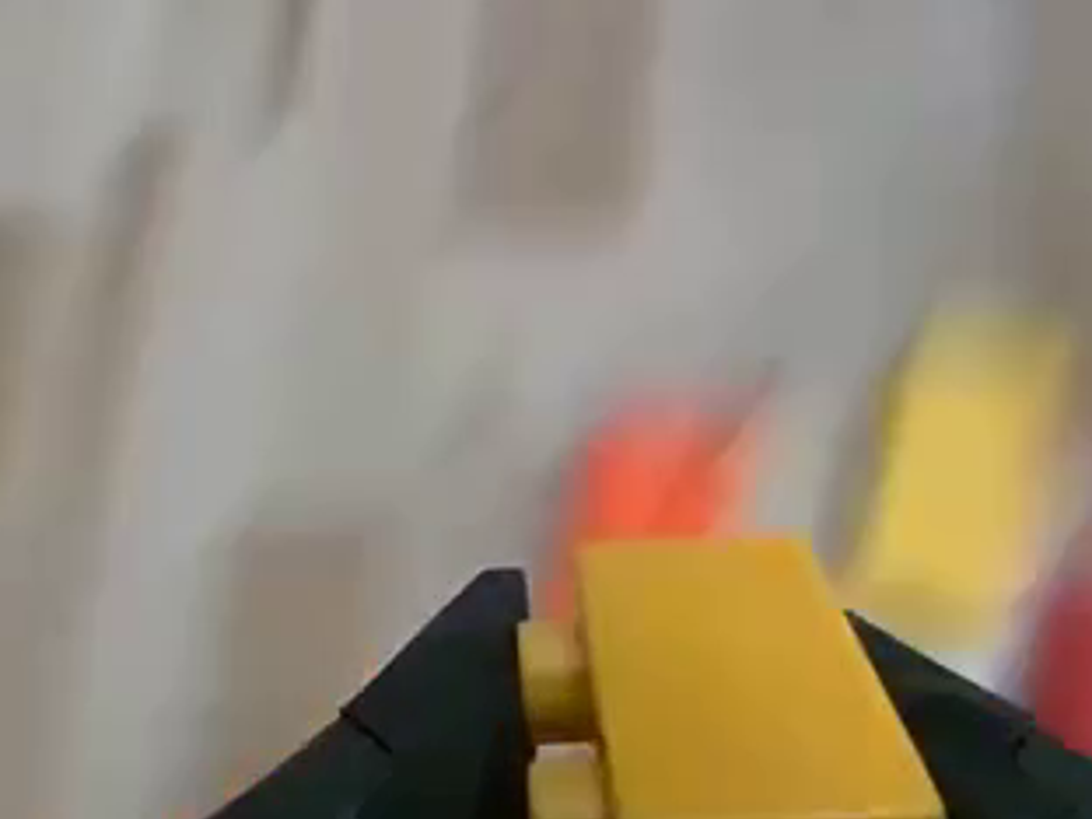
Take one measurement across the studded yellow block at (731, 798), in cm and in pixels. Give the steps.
Physical size ≈ 2.4 cm
Opposite edges: (533, 798), (936, 798)
Apparent size = 936 - 533 = 403 px
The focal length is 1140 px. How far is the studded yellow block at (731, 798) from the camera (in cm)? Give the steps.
Distance from the camera = focal length * physical size / apparent size = 1140 * 2.4 / 403 = 6.8 cm
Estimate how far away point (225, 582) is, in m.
0.25
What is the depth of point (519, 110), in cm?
28.8
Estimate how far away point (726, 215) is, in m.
0.28
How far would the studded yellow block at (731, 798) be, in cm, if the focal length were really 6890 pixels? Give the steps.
Distance from the camera = focal length * physical size / apparent size = 6890 * 2.4 / 403 = 41.0 cm
